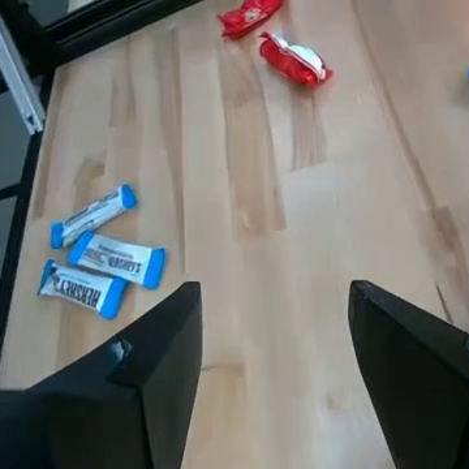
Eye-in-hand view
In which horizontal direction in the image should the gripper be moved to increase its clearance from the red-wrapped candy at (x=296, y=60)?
left

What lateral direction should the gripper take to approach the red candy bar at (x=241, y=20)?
left

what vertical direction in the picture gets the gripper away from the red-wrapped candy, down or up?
down

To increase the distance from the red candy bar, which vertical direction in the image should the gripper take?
down

